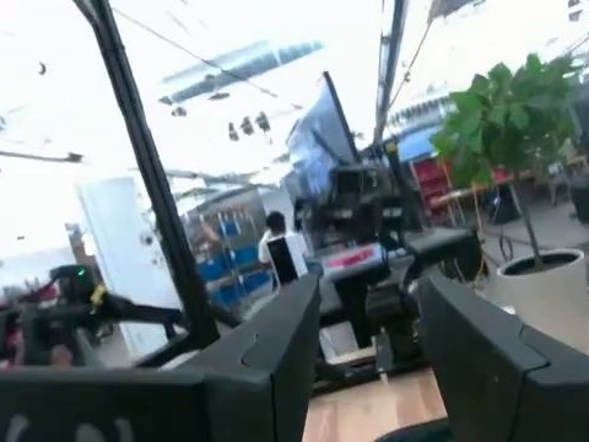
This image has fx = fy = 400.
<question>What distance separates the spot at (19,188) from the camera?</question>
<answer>4330 millimetres</answer>
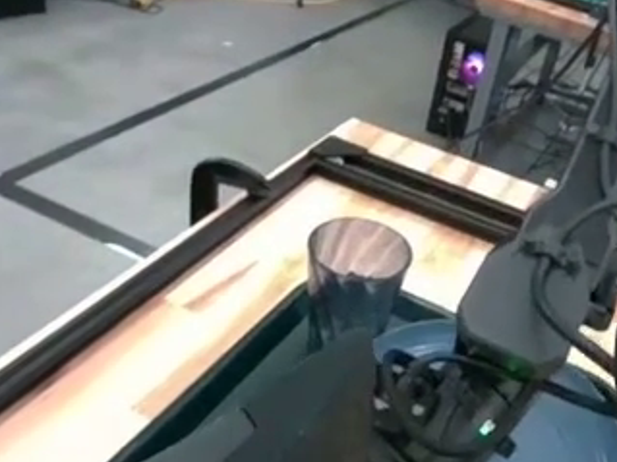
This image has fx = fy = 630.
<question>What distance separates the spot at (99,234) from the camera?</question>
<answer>2144 millimetres</answer>
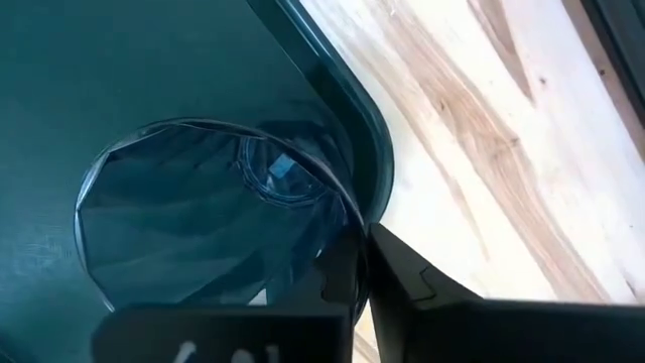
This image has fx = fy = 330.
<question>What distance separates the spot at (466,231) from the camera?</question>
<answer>225 millimetres</answer>
